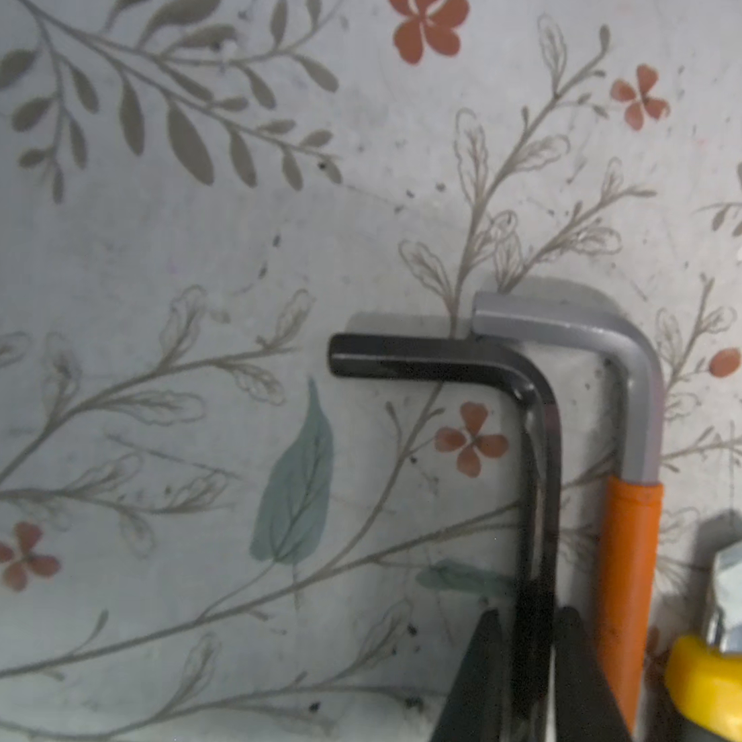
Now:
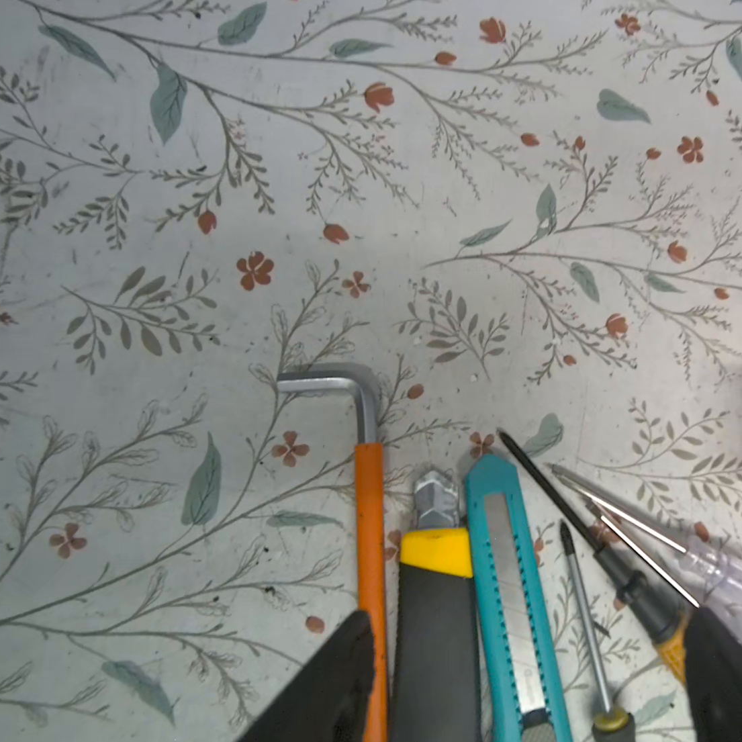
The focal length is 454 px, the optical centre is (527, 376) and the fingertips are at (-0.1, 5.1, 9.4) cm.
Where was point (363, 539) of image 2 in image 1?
[606, 647]
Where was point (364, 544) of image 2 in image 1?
[607, 655]
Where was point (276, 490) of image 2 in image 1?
[439, 518]
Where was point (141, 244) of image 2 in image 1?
out of view
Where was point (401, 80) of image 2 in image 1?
out of view
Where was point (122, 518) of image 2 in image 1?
[132, 529]
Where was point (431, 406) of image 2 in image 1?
out of view
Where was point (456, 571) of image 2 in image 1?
out of view
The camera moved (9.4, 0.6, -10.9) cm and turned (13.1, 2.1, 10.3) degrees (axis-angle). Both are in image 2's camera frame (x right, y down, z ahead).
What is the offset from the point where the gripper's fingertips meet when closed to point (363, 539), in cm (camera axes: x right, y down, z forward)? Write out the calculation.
Same point in image 1: (606, 647)
Lens distortion: small
With the camera's turn undone = (606, 647) rotated by (-13.1, -2.1, -10.3) degrees = (668, 787)
Parallax in x = 668 - 363 = 305 px
Pixels from centre = 668 - 527 = 141 px
Depth = (focal length * move right - pixels from centre * move ahead) / parallax = (454 * 9.4 - 141 * (-10.9)) / 305 = (4267.6 - (-1536.9)) / 305 = 5804.5 / 305 = 19.0 cm
Right of the camera ~ -6.9 cm
Down from the camera ~ 6.4 cm
From the fingertips = (right, down, depth) - fingertips = (-6.9, 6.4, 19.0) - (-0.1, 5.1, 9.4) = (-6.8, 1.3, 9.6) cm
If I closed now, would that point be between the fingertips? no
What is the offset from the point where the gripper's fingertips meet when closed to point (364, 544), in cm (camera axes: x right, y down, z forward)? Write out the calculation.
Same point in image 1: (607, 655)
Lens distortion: small
With the camera's turn undone = (607, 655) rotated by (-13.1, -2.1, -10.3) degrees = (671, 798)
Parallax in x = 671 - 364 = 307 px
Pixels from centre = 671 - 527 = 144 px
Depth = (focal length * move right - pixels from centre * move ahead) / parallax = (454 * 9.4 - 144 * (-10.9)) / 307 = (4267.6 - (-1569.6)) / 307 = 5837.2 / 307 = 19.0 cm
Right of the camera ~ -6.9 cm
Down from the camera ~ 6.6 cm
From the fingertips = (right, down, depth) - fingertips = (-6.9, 6.6, 19.0) - (-0.1, 5.1, 9.4) = (-6.8, 1.5, 9.6) cm
If I closed now, would that point be between the fingertips? no
